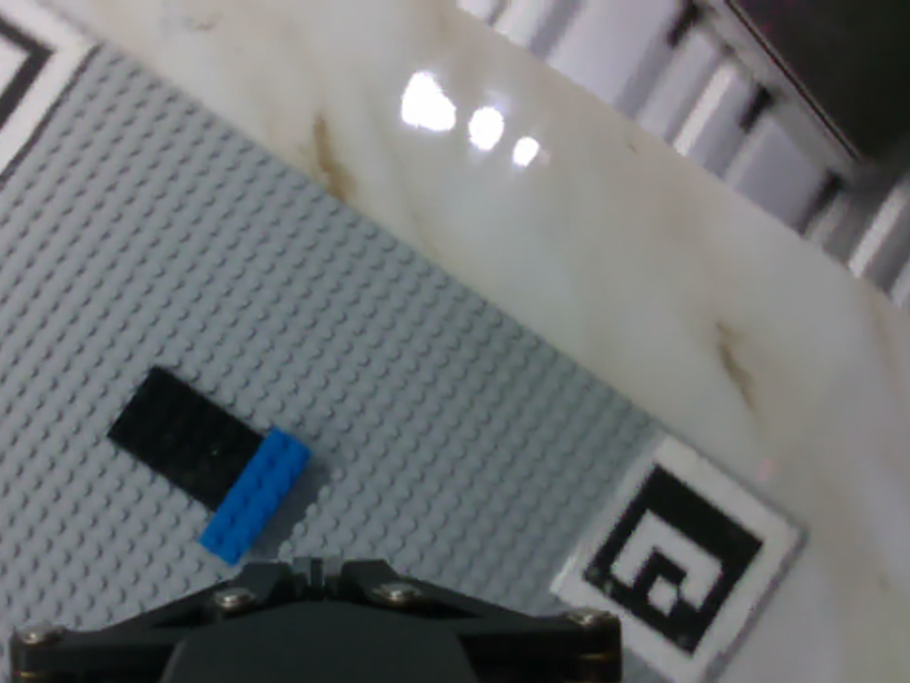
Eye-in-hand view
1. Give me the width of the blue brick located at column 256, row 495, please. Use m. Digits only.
0.017
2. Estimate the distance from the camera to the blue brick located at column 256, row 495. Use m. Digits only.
0.305
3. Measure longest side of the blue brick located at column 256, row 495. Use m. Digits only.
0.049
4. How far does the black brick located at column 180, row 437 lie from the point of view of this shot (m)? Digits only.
0.309
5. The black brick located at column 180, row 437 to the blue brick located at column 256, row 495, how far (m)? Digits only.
0.034
